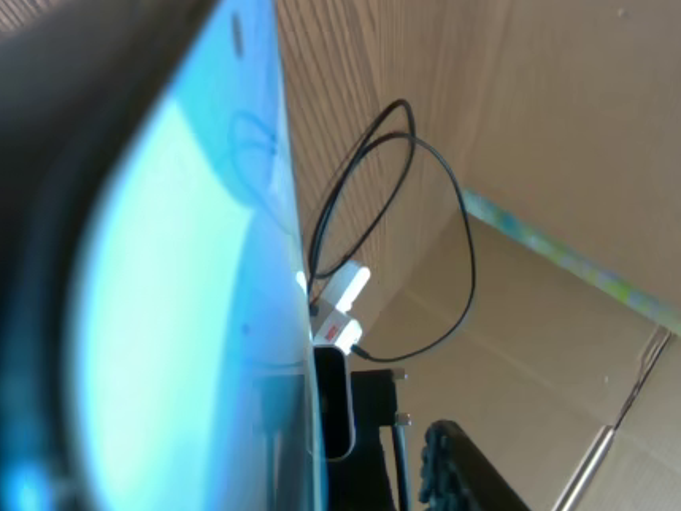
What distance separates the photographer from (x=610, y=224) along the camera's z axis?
0.827 m

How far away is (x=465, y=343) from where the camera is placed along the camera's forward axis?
97.5 cm

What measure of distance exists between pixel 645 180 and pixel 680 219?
3.18 inches

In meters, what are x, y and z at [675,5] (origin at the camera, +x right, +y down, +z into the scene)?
(0.317, -0.237, 0.496)

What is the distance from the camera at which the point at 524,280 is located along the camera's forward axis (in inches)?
39.44

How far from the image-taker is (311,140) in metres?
0.370

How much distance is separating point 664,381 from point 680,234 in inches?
12.11

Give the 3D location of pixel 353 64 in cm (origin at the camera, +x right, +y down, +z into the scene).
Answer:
(0.9, -13.3, 36.1)

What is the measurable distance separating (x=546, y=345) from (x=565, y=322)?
5.6 cm

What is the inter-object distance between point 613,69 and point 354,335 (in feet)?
1.389

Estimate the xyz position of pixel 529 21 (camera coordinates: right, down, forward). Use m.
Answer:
(0.219, -0.272, 0.607)

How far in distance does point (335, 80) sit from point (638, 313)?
84.1 centimetres

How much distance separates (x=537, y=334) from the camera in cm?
96.2

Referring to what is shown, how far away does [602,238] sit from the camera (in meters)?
0.874

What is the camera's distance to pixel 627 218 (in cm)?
78.6

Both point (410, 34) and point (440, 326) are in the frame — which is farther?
point (440, 326)

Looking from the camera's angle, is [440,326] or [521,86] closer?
[521,86]

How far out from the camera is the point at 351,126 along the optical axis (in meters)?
0.414

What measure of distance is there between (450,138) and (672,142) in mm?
263

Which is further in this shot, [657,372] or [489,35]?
[657,372]

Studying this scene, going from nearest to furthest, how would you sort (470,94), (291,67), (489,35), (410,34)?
(291,67)
(410,34)
(489,35)
(470,94)

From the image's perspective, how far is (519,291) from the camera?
3.268 ft

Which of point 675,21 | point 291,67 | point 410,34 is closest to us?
point 291,67
